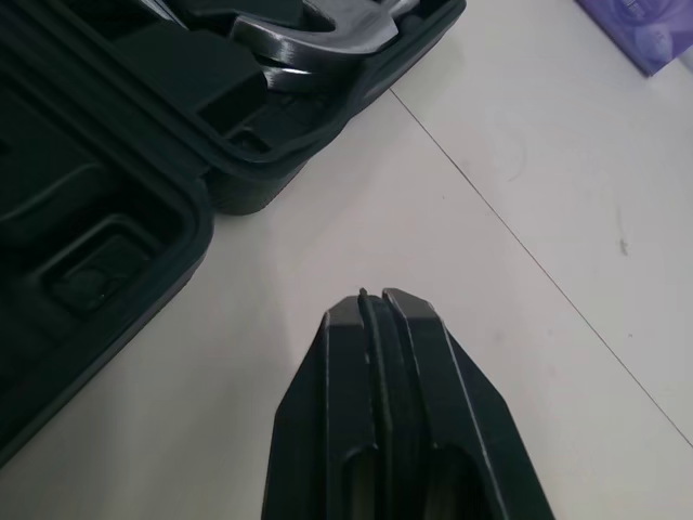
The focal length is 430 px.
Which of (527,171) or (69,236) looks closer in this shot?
(69,236)

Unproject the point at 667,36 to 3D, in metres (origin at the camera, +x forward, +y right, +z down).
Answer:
(0.345, 0.265, -0.183)

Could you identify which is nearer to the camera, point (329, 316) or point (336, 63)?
point (329, 316)

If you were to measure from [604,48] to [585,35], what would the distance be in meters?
0.024

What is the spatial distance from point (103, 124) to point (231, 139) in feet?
0.132

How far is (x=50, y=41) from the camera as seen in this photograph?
0.364 feet

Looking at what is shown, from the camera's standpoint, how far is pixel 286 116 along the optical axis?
0.513 feet

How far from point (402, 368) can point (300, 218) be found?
10.0 cm

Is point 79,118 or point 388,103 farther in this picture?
point 388,103

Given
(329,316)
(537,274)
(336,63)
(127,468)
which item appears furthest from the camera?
(537,274)

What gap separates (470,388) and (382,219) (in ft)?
0.383

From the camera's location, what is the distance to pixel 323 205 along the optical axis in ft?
0.539

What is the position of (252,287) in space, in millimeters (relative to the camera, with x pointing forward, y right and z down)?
(136, -30, 9)

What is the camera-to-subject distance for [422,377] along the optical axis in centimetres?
6.2

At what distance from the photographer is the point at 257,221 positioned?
0.488ft

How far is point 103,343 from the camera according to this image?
8.9 centimetres

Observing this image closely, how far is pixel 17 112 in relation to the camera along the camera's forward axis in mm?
105

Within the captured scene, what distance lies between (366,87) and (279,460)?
0.148 meters

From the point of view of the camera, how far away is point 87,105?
0.107m

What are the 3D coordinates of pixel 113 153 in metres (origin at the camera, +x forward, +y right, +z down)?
(0.107, -0.059, -0.027)

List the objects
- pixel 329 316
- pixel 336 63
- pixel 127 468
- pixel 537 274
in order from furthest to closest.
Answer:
pixel 537 274
pixel 336 63
pixel 127 468
pixel 329 316

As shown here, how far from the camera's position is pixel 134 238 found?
0.372 feet

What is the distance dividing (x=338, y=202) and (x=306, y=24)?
2.94 inches
